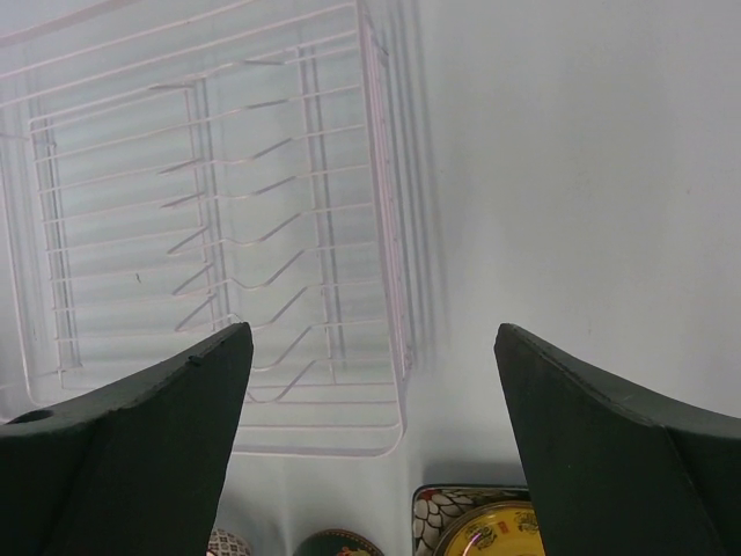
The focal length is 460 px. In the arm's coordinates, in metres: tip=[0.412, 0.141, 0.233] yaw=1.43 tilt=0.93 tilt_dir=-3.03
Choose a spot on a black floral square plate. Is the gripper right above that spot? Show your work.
Black floral square plate: at (439, 505)
Where the gripper would land: (461, 296)
Offset right in the image ≈ -0.015 m
Offset up in the image ≈ -0.159 m
Image right, in the arm's axes = (cos(yaw), sin(yaw)) = (cos(1.43), sin(1.43)) = (0.140, 0.990)
Image up, in the arm's axes = (-sin(yaw), cos(yaw)) = (-0.990, 0.140)
Move = offset right × image right + offset up × image up = -0.015 × (0.140, 0.990) + (-0.159) × (-0.990, 0.140) = (0.155, -0.037) m
Target = tip + move = (0.412, 0.141) + (0.155, -0.037) = (0.567, 0.104) m
Length of the move = √(0.155² + (-0.037)²) = 0.159 m
Lined up (within 0.02 m)? 0.159 ≥ 0.02, so no
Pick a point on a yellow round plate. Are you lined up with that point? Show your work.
Yellow round plate: at (492, 540)
Where the gripper would land: (461, 296)
Offset right in the image ≈ 0.024 m
Offset up in the image ≈ -0.183 m
Image right, in the arm's axes = (cos(yaw), sin(yaw)) = (cos(1.43), sin(1.43)) = (0.140, 0.990)
Image up, in the arm's axes = (-sin(yaw), cos(yaw)) = (-0.990, 0.140)
Move = offset right × image right + offset up × image up = 0.024 × (0.140, 0.990) + (-0.183) × (-0.990, 0.140) = (0.185, -0.002) m
Target = tip + move = (0.412, 0.141) + (0.185, -0.002) = (0.597, 0.139) m
Length of the move = √(0.185² + (-0.002)²) = 0.185 m
Lined up (within 0.02 m)? 0.185 ≥ 0.02, so no
